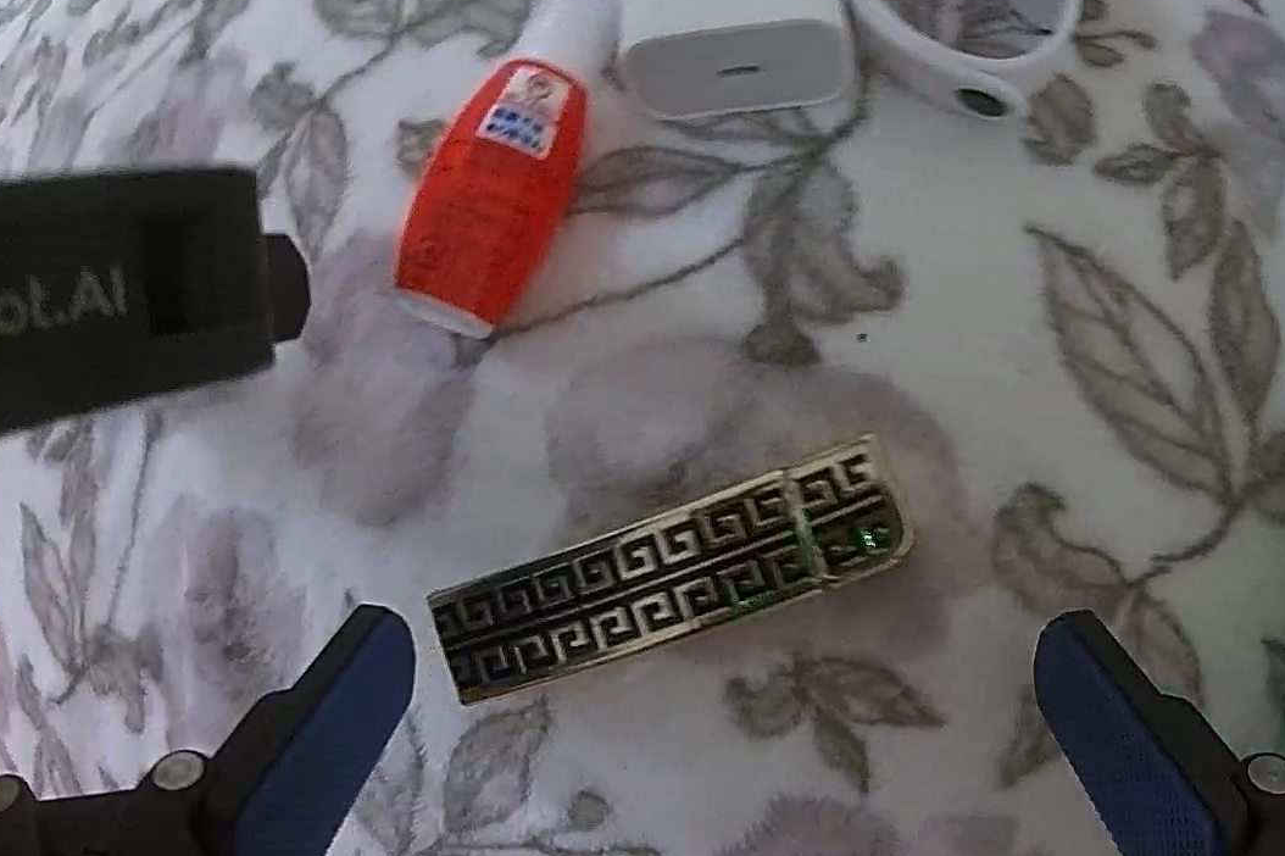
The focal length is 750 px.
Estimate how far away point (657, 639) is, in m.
0.113
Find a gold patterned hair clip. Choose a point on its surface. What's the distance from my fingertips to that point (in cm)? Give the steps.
Where the fingertips would meet: at (724, 599), depth ≈ 12.9 cm
Gold patterned hair clip: at (796, 532), depth ≈ 11.4 cm
Ahead = object depth − fingertip depth = 11.4 − 12.9 = -1.5 cm
Right of the fingertips ≈ 1.1 cm
Down from the fingertips ≈ -1.5 cm
Total distance = √(ahead² + right² + down²) = √((-1.5)² + 1.1² + (-1.5)²) = 2.4 cm
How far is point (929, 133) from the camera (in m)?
0.137
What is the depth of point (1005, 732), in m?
0.113
